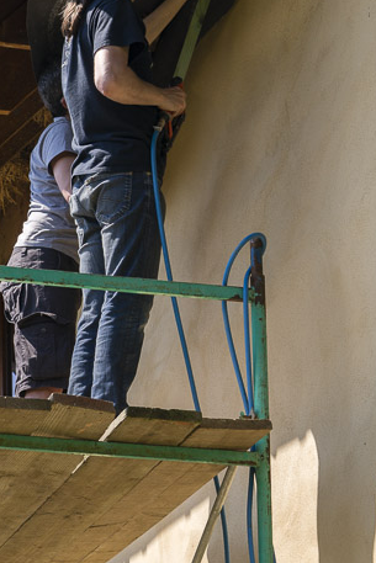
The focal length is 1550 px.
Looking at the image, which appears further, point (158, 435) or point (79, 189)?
point (79, 189)

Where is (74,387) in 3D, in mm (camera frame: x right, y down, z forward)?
(-397, 371, 5438)

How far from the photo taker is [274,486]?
5615mm

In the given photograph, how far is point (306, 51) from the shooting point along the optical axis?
228 inches

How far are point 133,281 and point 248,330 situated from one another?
532 millimetres

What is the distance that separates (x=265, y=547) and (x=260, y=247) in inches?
39.7

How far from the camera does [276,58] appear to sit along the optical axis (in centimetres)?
606

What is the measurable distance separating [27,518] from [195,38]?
2.23 m

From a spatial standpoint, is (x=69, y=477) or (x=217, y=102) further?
(x=217, y=102)

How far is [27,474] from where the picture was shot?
484 centimetres

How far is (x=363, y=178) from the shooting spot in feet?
17.1

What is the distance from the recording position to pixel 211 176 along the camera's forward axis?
6.59 metres

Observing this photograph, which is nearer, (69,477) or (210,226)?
(69,477)

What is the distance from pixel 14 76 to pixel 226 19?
122cm

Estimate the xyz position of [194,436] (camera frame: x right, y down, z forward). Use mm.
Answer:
(19, 475, 4761)

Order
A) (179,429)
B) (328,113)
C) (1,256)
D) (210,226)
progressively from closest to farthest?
1. (179,429)
2. (328,113)
3. (210,226)
4. (1,256)

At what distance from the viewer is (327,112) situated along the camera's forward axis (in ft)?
18.2

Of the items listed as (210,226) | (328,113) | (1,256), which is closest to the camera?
(328,113)

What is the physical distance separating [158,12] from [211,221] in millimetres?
903

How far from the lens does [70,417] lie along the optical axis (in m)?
4.54

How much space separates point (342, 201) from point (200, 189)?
1434mm

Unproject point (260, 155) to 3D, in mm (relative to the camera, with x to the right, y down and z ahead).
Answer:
(288, -498, 6117)

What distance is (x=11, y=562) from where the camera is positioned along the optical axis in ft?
18.4
